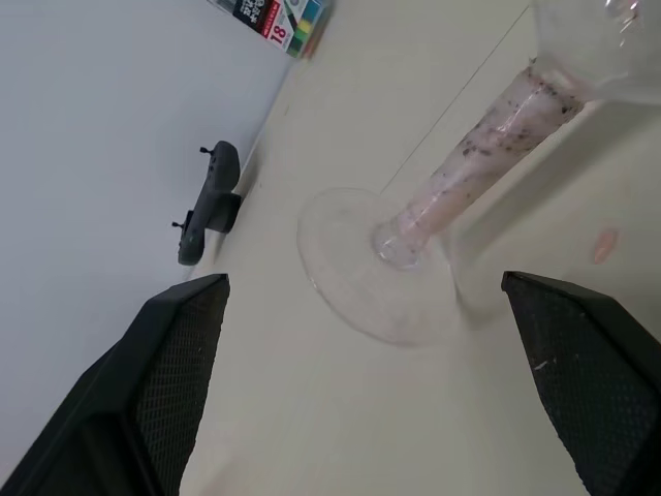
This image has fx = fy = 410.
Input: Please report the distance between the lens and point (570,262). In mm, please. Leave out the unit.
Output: 115
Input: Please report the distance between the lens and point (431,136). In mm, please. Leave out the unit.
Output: 202
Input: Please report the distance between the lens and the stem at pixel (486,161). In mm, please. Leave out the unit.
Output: 114
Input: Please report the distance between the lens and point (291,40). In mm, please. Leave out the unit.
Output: 476
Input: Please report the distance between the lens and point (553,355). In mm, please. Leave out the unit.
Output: 81
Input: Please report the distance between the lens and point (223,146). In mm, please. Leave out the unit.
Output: 562
